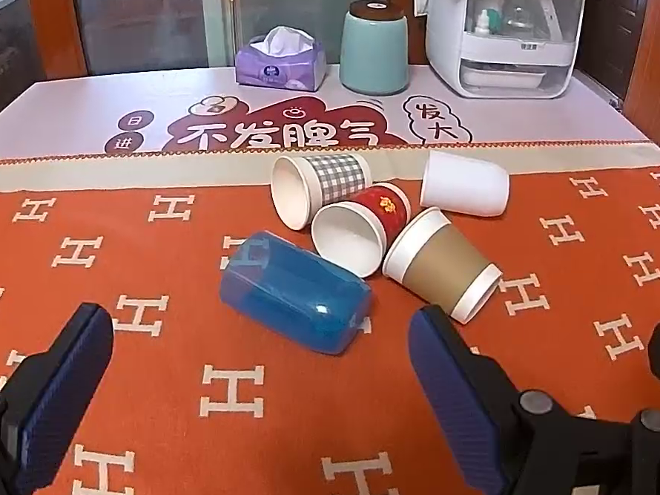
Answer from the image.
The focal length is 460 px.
Question: In a depth map where nearer surfaces are rendered brighter, which of the blue cup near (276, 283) or the teal canister would appear darker?
Answer: The teal canister

Question: If a fog effect that thickens with distance were added to this image, which of the teal canister or the blue cup would look more washed out?
Answer: The teal canister

Question: If the photo is revealed on screen with an upward wipe, which of the teal canister or the blue cup shows up first?
Answer: The blue cup

